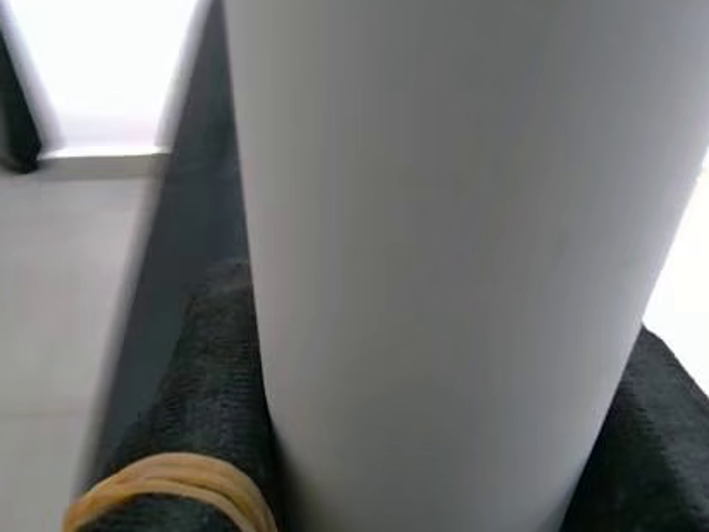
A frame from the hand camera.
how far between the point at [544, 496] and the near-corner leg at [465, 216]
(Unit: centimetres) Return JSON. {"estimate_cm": 2.8}
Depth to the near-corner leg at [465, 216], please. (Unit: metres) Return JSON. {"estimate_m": 0.057}
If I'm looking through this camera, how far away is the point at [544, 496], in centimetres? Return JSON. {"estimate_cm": 6.4}
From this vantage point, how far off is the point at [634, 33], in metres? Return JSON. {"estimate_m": 0.049}
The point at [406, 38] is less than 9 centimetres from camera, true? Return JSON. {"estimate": true}
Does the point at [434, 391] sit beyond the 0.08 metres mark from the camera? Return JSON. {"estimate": false}
